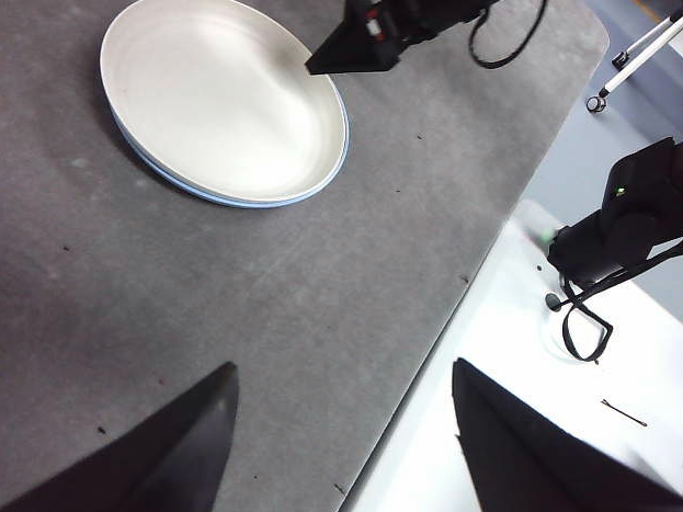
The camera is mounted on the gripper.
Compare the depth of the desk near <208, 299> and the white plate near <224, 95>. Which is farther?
The white plate.
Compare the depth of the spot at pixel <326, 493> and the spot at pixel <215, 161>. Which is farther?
The spot at pixel <215, 161>.
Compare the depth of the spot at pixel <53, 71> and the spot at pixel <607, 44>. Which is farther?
The spot at pixel <607, 44>.
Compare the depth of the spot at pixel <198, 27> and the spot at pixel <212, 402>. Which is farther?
The spot at pixel <198, 27>.
